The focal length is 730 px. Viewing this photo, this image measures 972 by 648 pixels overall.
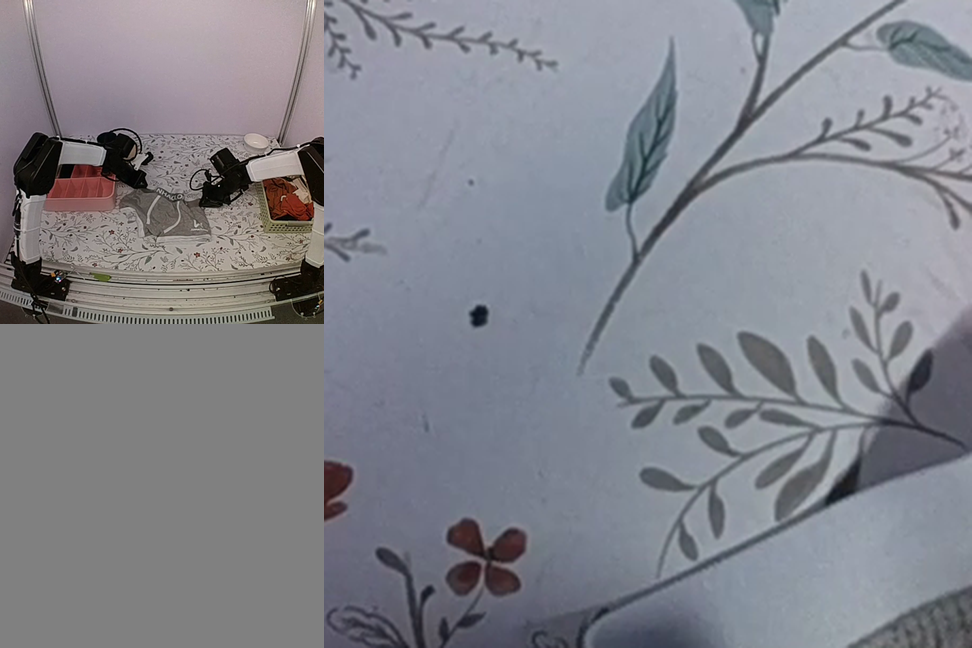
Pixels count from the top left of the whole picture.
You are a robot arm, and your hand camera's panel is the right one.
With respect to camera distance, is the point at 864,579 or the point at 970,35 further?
the point at 970,35

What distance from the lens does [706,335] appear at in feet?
0.345

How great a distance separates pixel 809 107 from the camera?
112 millimetres

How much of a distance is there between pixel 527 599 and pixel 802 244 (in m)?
0.067

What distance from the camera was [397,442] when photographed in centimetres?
9.7

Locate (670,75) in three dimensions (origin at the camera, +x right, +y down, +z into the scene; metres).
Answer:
(0.003, -0.039, 0.109)

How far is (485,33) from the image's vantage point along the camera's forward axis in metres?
0.106

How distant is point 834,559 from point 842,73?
78 millimetres

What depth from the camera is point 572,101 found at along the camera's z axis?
0.349ft

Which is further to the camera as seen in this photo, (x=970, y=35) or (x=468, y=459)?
(x=970, y=35)

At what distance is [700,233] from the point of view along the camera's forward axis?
107mm

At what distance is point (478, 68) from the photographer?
105mm

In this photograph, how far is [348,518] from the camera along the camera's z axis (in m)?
0.095

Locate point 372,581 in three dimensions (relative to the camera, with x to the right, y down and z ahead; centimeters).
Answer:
(-4.0, 3.6, 9.4)

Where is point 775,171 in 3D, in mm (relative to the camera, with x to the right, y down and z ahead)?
(20, -24, 110)

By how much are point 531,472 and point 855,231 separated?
0.062m

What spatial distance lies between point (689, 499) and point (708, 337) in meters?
0.024

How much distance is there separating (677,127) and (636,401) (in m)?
0.042

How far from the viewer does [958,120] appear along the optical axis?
0.117 m
